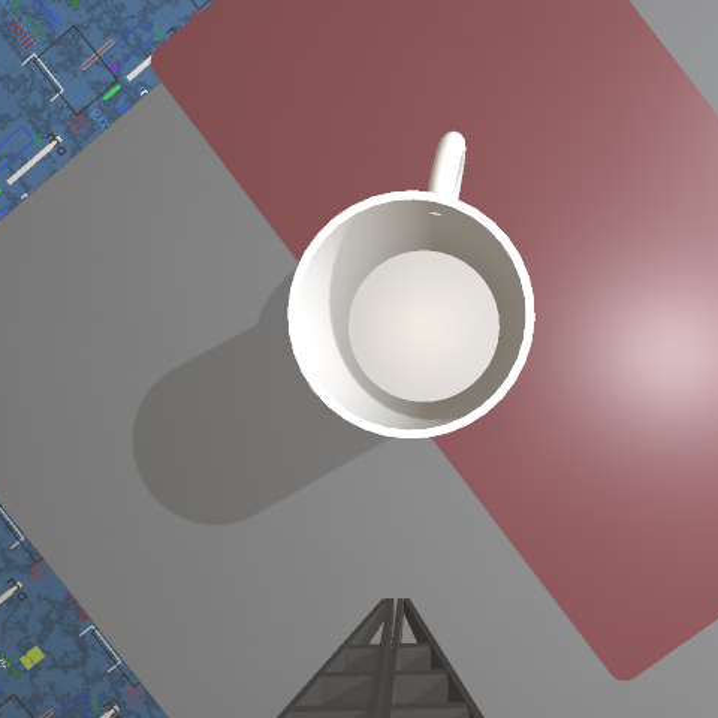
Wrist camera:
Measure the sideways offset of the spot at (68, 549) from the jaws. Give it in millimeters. Left by 195 mm
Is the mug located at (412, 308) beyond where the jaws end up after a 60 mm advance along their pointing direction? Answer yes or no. Yes
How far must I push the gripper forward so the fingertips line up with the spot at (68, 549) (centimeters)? Approximately 15.0 cm
